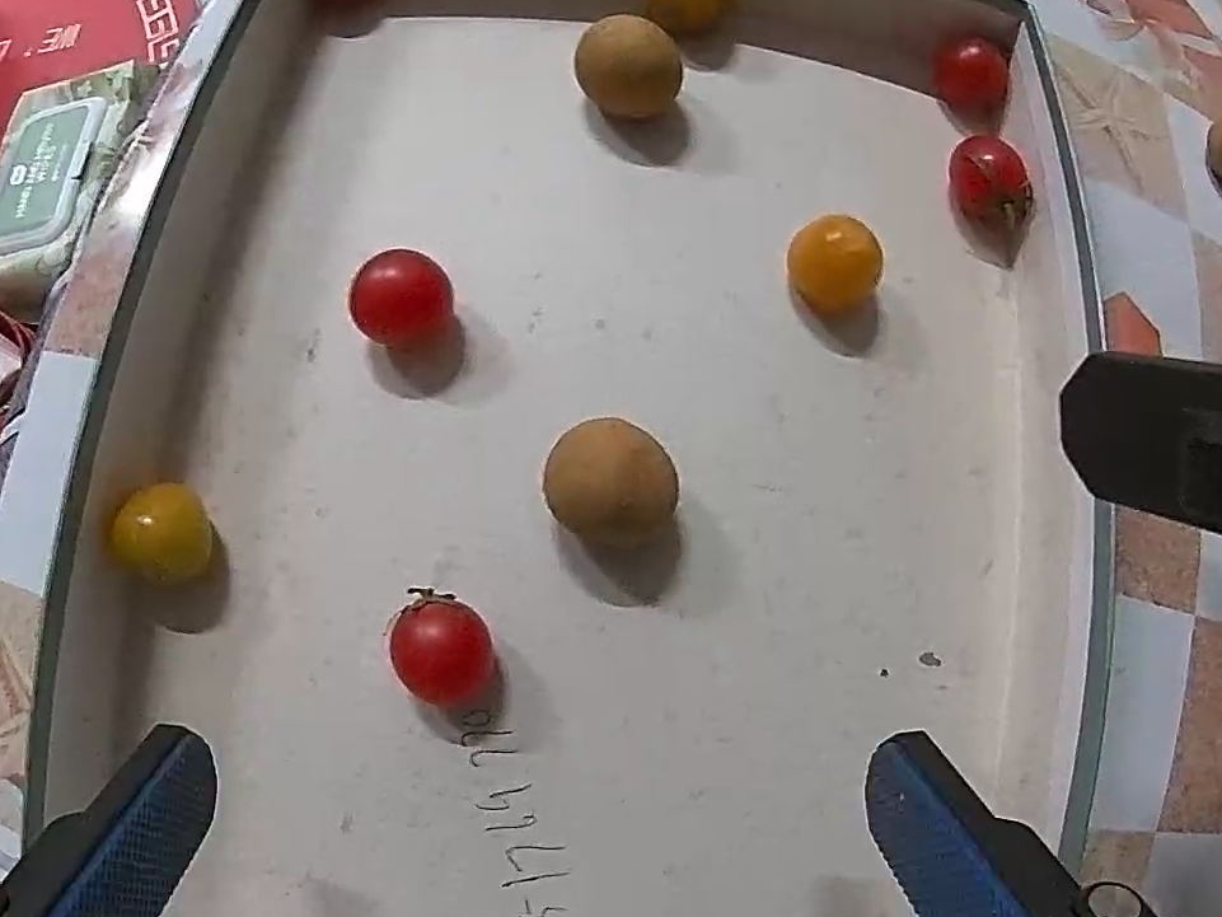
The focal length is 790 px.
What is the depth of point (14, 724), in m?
0.163
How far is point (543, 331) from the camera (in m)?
0.171
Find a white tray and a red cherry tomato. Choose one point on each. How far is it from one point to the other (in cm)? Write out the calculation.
White tray: pixel (893, 553), depth ≈ 16.2 cm
Red cherry tomato: pixel (398, 302), depth ≈ 15.5 cm
Gap across the image ≈ 12.0 cm
Depth gap = 16.2 - 15.5 = 0.7 cm
Total distance = √(gap across the image² + depth gap²) = √(12.0² + 0.7²) = 12.0 cm
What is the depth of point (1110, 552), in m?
0.132
